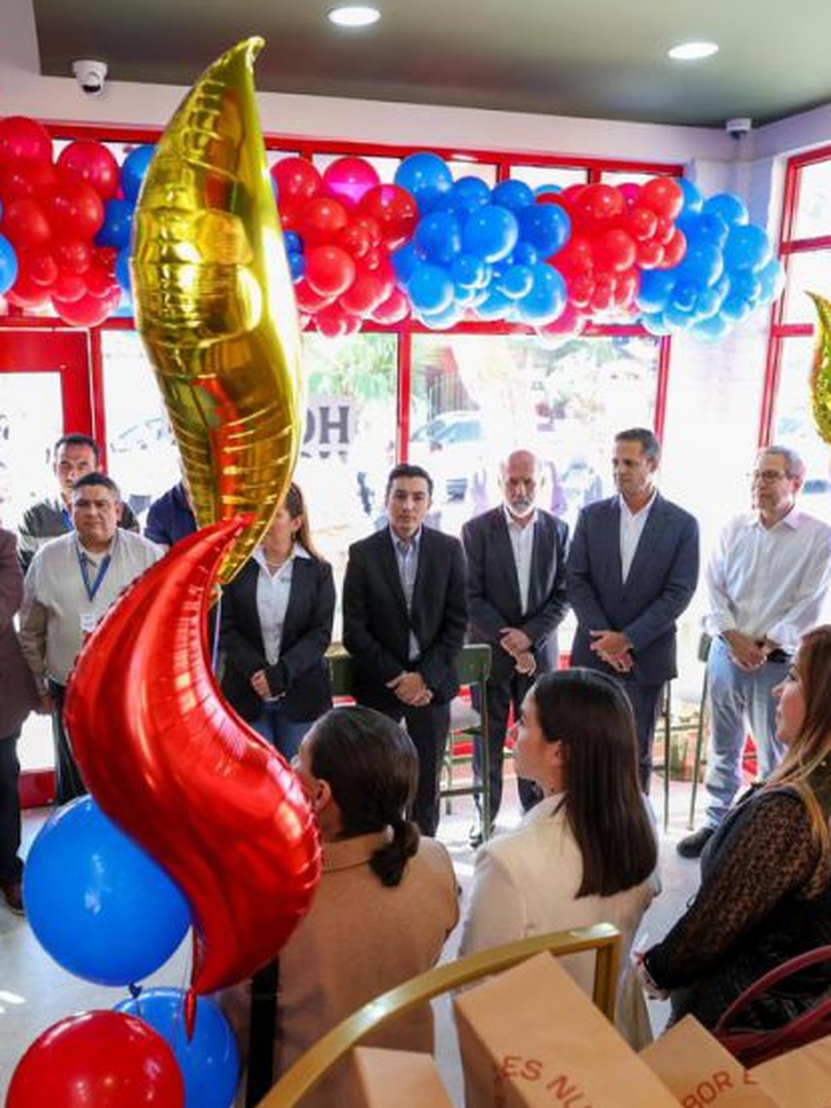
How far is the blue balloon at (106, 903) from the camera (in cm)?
124.5
